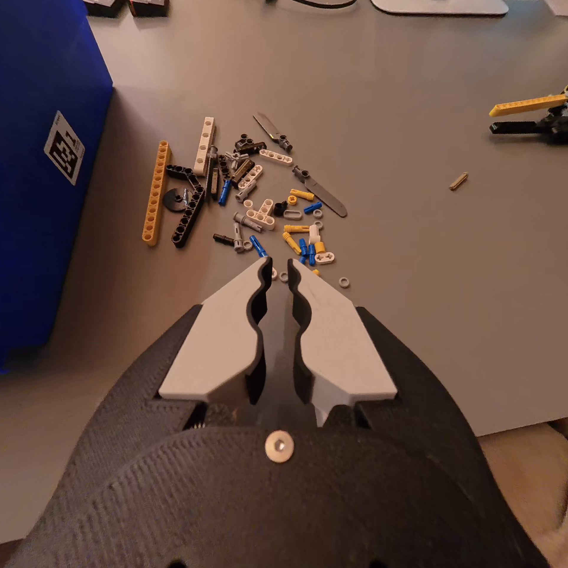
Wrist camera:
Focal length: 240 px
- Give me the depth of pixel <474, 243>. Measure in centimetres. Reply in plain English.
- Close to 20.3 centimeters.
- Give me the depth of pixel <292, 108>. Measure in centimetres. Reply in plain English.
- Close to 25.3 centimeters.
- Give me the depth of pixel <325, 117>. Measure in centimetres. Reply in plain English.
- Close to 25.2 centimeters.
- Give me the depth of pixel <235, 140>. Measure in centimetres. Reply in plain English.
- Close to 22.9 centimeters.
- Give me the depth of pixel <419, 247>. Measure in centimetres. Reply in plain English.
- Close to 19.8 centimeters.
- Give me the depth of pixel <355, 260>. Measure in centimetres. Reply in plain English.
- Close to 18.9 centimeters.
